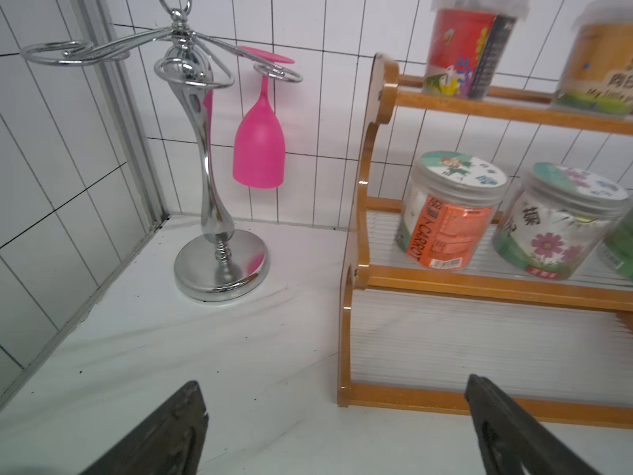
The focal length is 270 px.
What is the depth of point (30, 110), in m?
0.342
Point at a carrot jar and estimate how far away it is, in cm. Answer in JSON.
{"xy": [446, 217], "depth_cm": 22.9}
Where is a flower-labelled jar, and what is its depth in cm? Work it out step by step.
Pixel: (554, 221)
Edges: (531, 274), (584, 170)
Size in the image = √((584 − 531)² + (274 − 170)²) = 117 px
Actual size ≈ 10.8 cm
Depth = focal length × actual size ÷ size in the image = 270 × 10.8 ÷ 117 = 24.9 cm
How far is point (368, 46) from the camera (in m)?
0.409
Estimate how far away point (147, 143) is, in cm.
51.2
